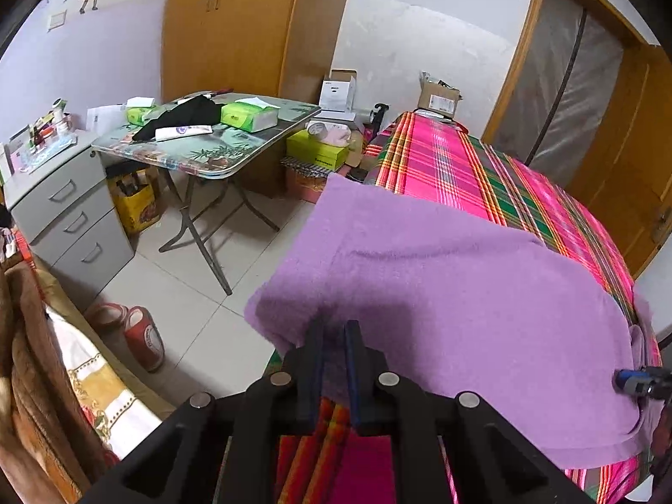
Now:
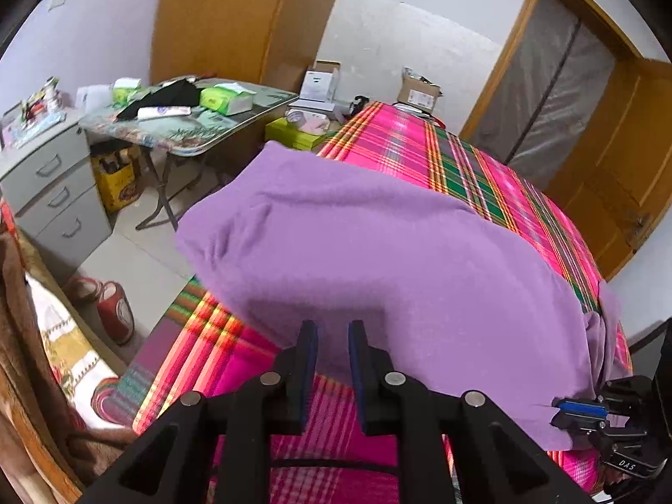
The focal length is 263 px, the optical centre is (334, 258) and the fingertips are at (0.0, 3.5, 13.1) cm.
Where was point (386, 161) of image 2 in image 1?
[442, 185]
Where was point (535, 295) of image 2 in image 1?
[594, 318]
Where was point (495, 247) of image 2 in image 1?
[564, 279]
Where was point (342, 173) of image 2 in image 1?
[429, 215]
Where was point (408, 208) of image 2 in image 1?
[494, 251]
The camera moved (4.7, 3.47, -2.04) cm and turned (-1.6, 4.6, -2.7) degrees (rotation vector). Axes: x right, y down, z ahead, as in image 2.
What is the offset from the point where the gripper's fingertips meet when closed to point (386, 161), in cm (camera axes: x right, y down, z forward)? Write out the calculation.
In image 1: (442, 185)
Lens distortion: too large to triangulate
Estimated depth ≈ 33.0 cm
Right of the camera ≈ 6.9 cm
Down from the camera ≈ -13.0 cm
From the fingertips = (right, down, depth) - fingertips = (6.9, -13.0, 33.0) - (0.0, 3.5, 13.1) = (6.9, -16.5, 19.9) cm
Between the fingers? no
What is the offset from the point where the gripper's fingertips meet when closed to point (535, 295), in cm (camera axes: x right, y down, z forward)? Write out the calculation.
In image 1: (594, 318)
Lens distortion: too large to triangulate
Estimated depth ≈ 19.3 cm
Right of the camera ≈ 19.1 cm
Down from the camera ≈ 3.5 cm
From the fingertips = (right, down, depth) - fingertips = (19.1, 3.5, 19.3) - (0.0, 3.5, 13.1) = (19.1, 0.0, 6.2) cm
Between the fingers? no
